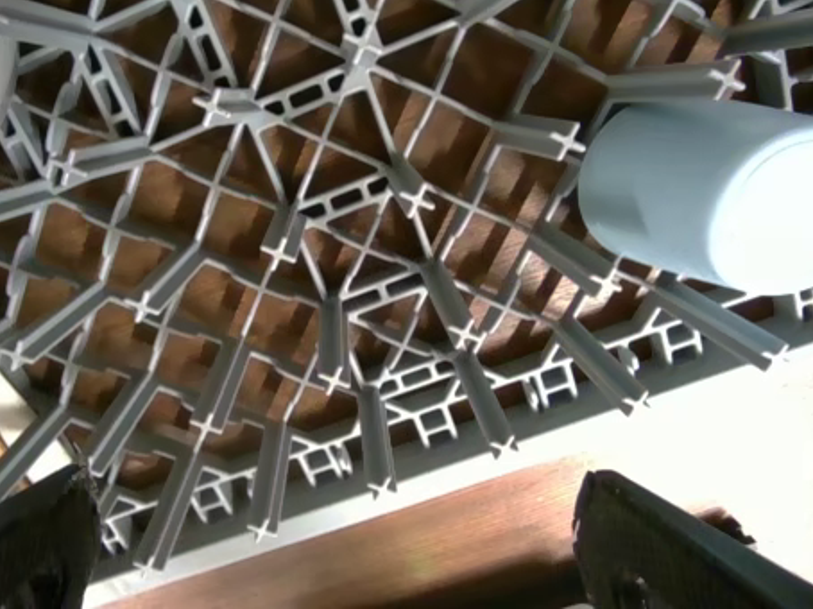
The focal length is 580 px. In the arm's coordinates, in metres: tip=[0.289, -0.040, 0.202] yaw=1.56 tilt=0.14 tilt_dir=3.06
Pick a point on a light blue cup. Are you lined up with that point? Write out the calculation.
Light blue cup: at (731, 192)
Going straight down, the gripper lands at: (337, 244)
Gap right in the picture ≈ 0.125 m
Gap up in the picture ≈ 0.037 m
Picture right, in the arm's axes = (cos(yaw), sin(yaw)) = (cos(1.56), sin(1.56)) = (0.011, 1.000)
Picture up, in the arm's axes = (-sin(yaw), cos(yaw)) = (-1.000, 0.011)
Move = gap right × picture right + gap up × picture up = 0.125 × (0.011, 1.000) + 0.037 × (-1.000, 0.011) = (-0.036, 0.125) m
New position = tip + move = (0.289, -0.040) + (-0.036, 0.125) = (0.253, 0.085) m
Distance to move = √((-0.036)² + 0.125²) = 0.130 m
Lined up (within 0.02 m)? 0.130 ≥ 0.02, so no
